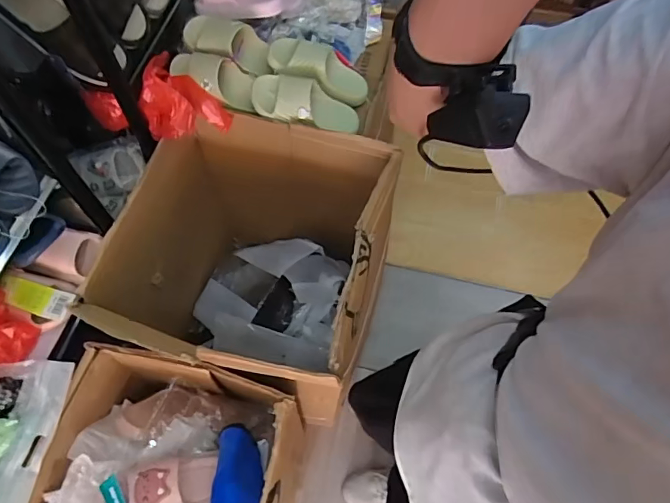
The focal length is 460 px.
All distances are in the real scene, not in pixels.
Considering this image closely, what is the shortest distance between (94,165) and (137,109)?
0.177 metres

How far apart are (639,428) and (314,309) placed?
943mm

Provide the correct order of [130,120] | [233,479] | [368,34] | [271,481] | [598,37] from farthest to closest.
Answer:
[368,34] → [130,120] → [233,479] → [271,481] → [598,37]

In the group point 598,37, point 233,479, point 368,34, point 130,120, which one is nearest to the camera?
point 598,37

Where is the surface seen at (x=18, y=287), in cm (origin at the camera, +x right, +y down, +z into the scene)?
(-59.8, 6.8, 86.1)

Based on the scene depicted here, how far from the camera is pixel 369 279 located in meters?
0.856

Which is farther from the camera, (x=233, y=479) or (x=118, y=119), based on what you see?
(x=118, y=119)

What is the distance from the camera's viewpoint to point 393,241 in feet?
5.827

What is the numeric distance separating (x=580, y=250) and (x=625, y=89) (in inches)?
61.10

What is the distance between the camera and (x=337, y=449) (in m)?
1.429

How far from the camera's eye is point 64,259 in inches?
35.92

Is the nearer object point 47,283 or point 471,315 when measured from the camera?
point 47,283

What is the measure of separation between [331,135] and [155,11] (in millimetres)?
472

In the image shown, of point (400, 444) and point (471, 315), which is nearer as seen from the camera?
point (400, 444)

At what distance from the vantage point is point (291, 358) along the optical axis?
1.055m

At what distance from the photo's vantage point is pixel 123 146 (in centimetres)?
101.4

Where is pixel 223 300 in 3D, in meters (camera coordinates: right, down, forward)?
(-0.318, 0.140, 1.299)

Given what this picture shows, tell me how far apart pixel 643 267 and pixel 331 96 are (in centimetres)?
83.9

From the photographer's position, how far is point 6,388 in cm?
81.2

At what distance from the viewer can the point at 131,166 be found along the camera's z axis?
1.034 meters

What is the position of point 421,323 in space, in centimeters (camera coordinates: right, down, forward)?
(31.9, 26.6, 168.9)

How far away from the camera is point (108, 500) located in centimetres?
80.6

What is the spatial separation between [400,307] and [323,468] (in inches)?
24.34
